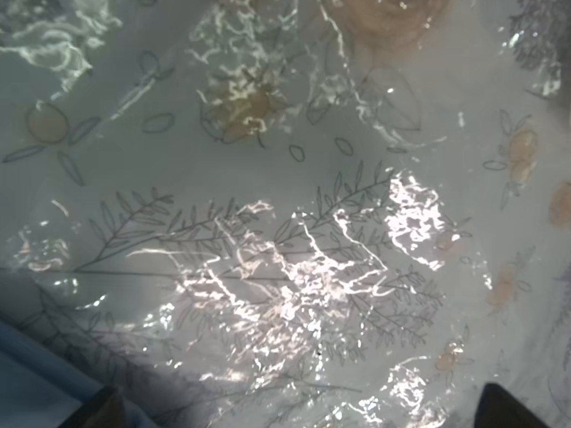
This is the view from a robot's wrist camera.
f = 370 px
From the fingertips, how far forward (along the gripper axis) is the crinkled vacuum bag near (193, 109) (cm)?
About 4 centimeters.

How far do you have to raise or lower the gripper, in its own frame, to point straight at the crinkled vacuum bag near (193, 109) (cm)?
Move 6 centimeters up.

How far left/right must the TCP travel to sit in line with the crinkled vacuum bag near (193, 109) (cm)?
From here, 3 centimeters left.

